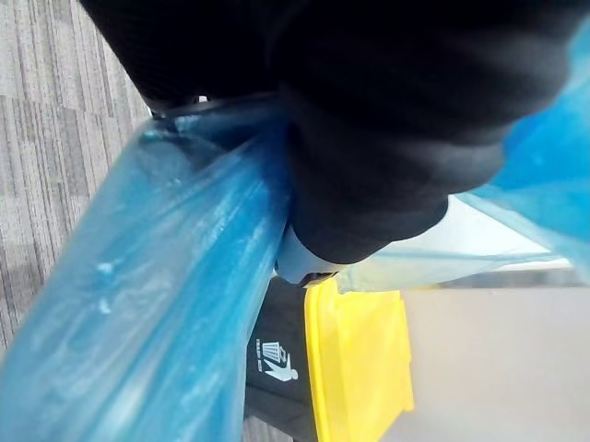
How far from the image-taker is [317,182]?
75 mm

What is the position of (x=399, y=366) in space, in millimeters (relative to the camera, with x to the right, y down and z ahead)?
(204, 289, 589)

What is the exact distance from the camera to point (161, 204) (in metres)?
0.085

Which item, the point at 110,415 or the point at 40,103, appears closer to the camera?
the point at 110,415

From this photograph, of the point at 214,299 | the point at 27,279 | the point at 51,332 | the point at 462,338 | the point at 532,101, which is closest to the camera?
the point at 532,101

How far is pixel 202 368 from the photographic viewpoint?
8.3 cm

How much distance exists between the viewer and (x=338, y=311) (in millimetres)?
433

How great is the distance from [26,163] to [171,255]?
0.626m

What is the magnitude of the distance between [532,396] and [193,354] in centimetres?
71.5

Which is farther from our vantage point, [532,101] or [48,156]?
[48,156]

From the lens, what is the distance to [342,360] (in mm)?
427

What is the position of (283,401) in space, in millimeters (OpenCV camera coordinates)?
(-34, 301, 488)

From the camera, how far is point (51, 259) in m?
0.510

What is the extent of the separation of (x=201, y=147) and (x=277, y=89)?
0.032 meters

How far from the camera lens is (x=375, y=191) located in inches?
2.54

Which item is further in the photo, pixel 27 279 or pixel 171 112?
pixel 27 279

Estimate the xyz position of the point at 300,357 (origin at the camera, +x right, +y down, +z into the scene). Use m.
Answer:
(-0.003, 0.208, 0.455)

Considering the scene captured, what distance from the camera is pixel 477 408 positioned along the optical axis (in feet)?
1.954

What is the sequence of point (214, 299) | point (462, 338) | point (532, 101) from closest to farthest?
point (532, 101)
point (214, 299)
point (462, 338)

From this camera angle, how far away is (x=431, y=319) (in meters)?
0.635

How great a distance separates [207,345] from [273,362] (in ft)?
1.550

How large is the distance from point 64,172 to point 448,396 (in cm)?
92.8

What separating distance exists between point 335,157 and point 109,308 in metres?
0.071
